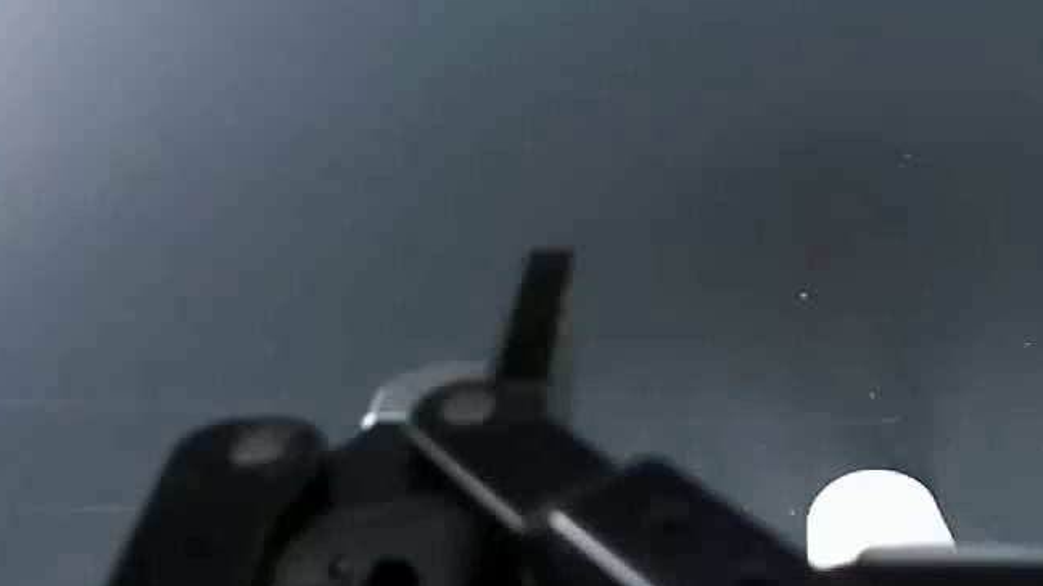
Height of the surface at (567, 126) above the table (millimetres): 0
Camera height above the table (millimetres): 429
